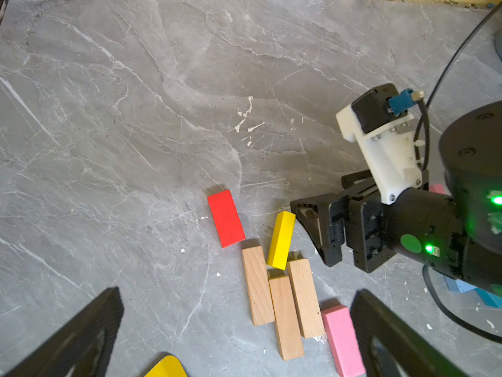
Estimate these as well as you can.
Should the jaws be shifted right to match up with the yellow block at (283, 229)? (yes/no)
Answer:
yes
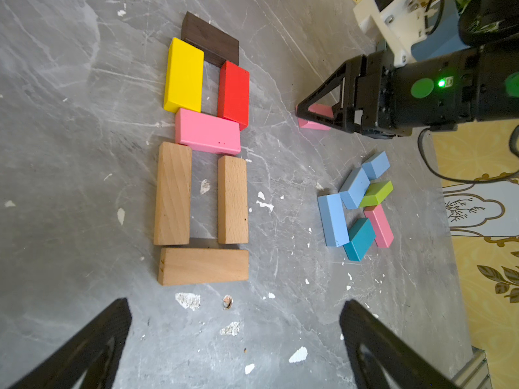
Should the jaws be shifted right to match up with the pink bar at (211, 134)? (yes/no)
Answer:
no
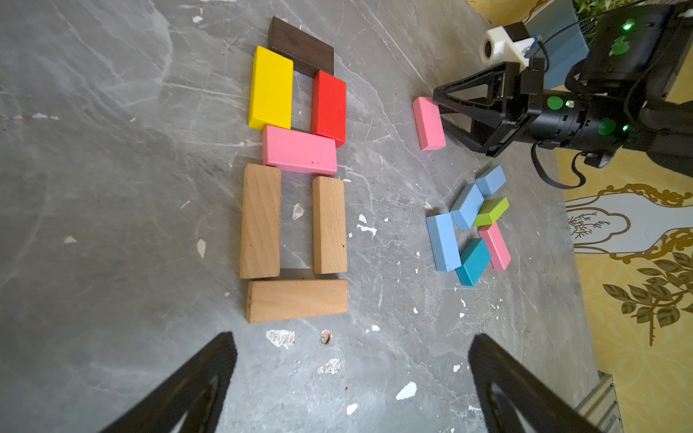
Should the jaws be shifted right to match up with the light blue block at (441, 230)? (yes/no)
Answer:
yes
